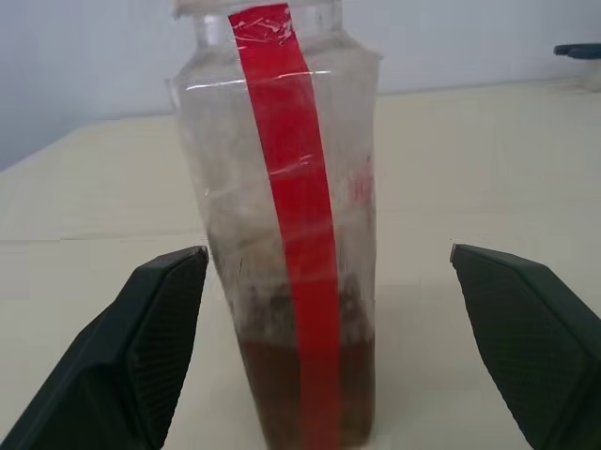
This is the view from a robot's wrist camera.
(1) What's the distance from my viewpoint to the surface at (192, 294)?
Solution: Its depth is about 0.089 m.
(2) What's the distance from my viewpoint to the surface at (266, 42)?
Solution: Its depth is about 0.077 m.
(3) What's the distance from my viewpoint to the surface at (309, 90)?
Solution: Its depth is about 0.075 m.
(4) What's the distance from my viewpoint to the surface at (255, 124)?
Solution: Its depth is about 0.079 m.
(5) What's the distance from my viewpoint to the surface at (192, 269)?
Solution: Its depth is about 0.092 m.
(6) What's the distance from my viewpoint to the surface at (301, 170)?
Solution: Its depth is about 0.082 m.
